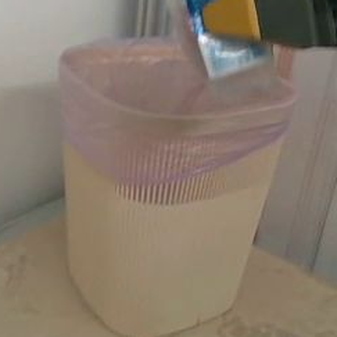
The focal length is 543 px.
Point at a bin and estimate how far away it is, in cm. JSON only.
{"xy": [165, 214], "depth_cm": 55.8}
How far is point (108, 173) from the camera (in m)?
0.567
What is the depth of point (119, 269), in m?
0.608
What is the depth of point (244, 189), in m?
0.584
